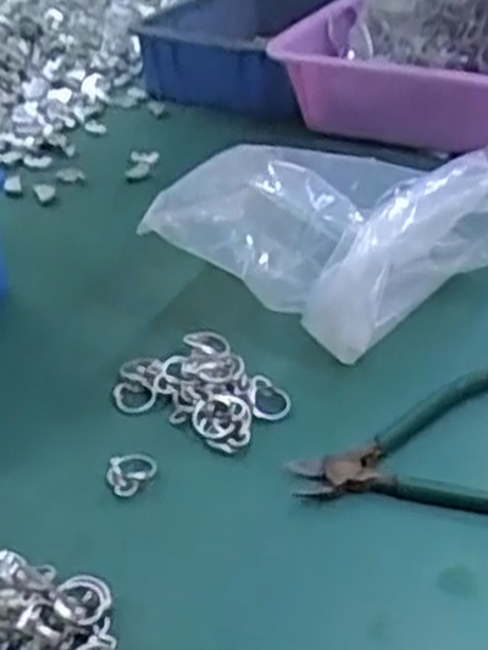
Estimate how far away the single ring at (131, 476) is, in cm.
46.9
